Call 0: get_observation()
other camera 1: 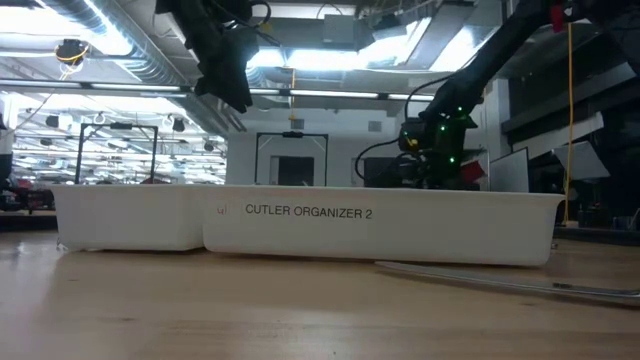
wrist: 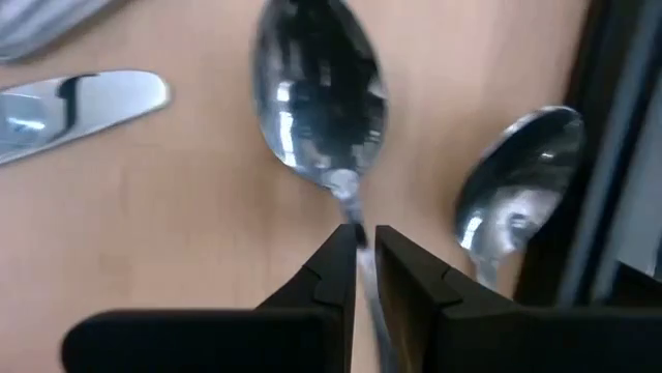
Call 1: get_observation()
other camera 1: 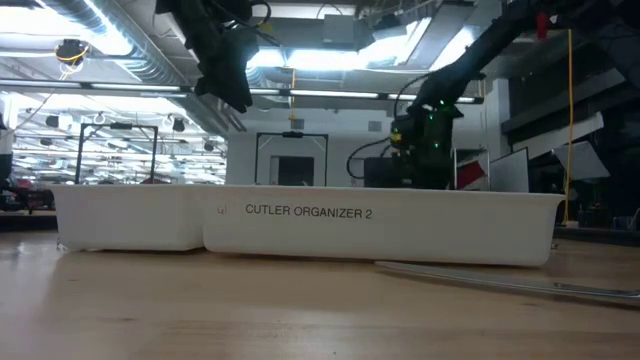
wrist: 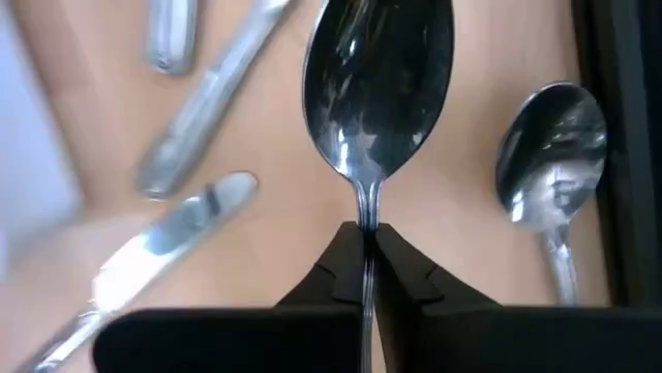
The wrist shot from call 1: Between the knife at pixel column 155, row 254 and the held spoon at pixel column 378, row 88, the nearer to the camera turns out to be the held spoon.
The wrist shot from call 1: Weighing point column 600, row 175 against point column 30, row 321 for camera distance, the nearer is point column 600, row 175.
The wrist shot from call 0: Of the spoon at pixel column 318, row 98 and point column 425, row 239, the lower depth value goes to the spoon at pixel column 318, row 98.
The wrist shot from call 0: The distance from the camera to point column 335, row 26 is 93 millimetres.
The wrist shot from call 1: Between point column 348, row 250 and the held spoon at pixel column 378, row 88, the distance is 46 millimetres.
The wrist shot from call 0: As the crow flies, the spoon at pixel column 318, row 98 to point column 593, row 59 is 93 millimetres.
